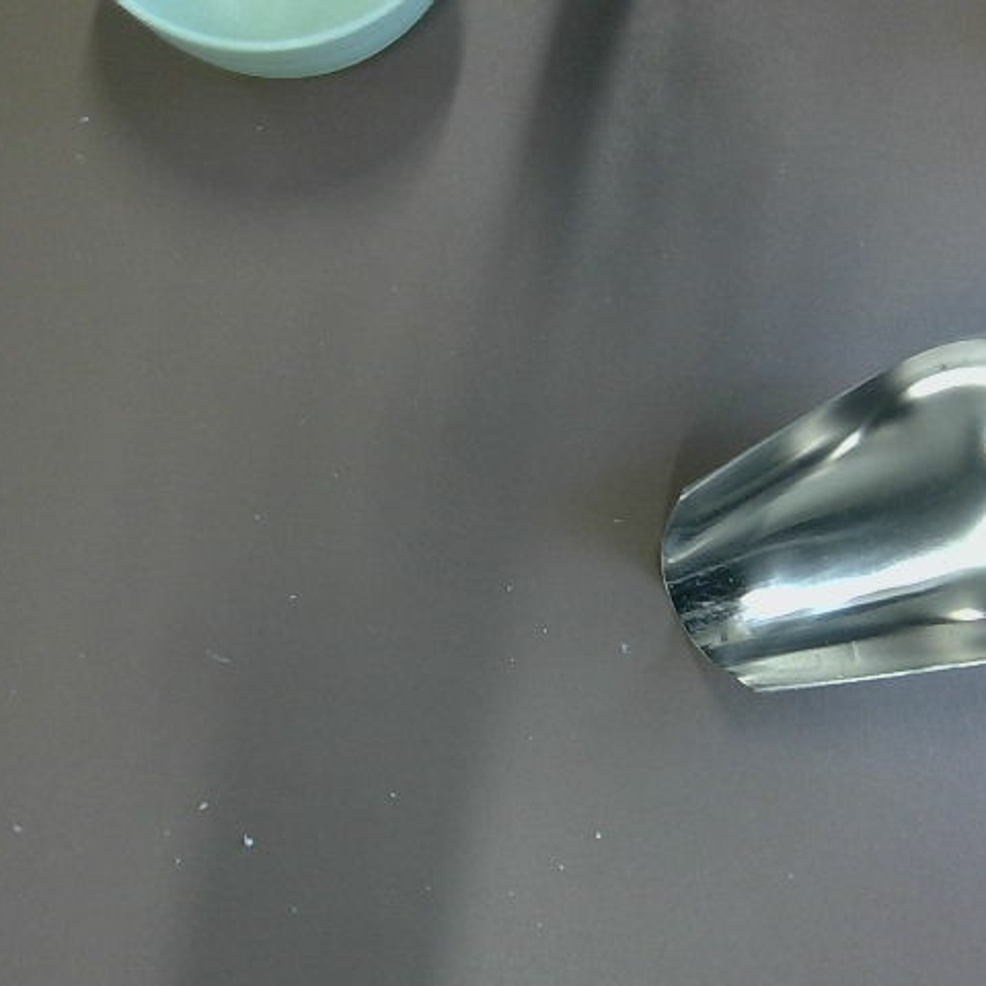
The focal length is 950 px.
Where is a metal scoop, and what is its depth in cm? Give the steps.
Location: (954, 514)
Opposite edges: (891, 369), (935, 668)
Span in the image = √((935 - 891)² + (668 - 369)²) = 302 px
Actual span ≈ 9.5 cm
Distance from the camera = focal length × actual span / span in the image = 950 × 9.5 / 302 = 29.9 cm
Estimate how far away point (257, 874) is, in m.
0.32
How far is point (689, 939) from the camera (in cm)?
31.4
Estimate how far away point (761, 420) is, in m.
0.33
